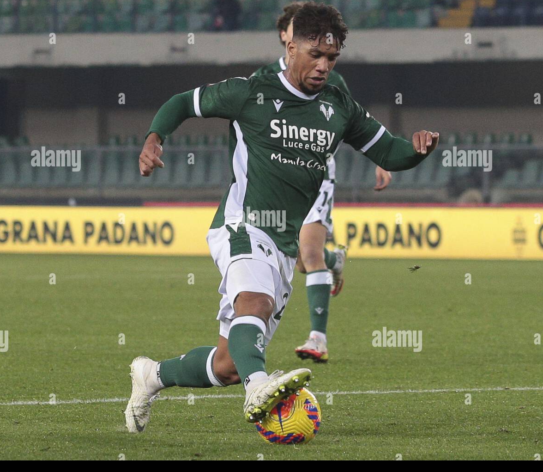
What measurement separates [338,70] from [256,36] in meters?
3.21

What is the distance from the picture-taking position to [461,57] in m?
24.2

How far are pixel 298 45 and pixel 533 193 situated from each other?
16.3 m

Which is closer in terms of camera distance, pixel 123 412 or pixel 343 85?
pixel 123 412

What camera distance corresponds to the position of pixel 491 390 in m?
6.88

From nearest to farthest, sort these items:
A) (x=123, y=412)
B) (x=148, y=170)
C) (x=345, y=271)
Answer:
(x=148, y=170) < (x=123, y=412) < (x=345, y=271)

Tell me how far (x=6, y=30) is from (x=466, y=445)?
22.4 meters

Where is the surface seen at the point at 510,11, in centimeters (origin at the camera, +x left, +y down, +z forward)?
(-499, -467, 2483)

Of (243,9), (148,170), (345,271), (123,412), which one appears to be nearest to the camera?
(148,170)

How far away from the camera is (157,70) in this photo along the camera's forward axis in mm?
28242

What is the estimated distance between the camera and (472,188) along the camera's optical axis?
2058cm

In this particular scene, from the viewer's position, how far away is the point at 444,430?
555cm

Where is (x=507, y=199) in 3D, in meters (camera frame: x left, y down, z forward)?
(-4.11, -0.64, 20.74)

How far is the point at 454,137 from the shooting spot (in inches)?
1019

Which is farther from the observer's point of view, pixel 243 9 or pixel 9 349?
pixel 243 9

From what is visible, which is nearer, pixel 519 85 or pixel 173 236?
pixel 173 236

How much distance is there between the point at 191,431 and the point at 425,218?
13199mm

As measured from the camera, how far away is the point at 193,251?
62.9 feet

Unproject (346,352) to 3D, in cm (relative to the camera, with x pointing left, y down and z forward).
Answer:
(-55, 85, 870)

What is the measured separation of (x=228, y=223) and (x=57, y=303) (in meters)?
7.19

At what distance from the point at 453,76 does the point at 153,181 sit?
26.5 ft

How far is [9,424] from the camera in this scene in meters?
5.63

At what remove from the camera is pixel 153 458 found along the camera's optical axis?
4.80m
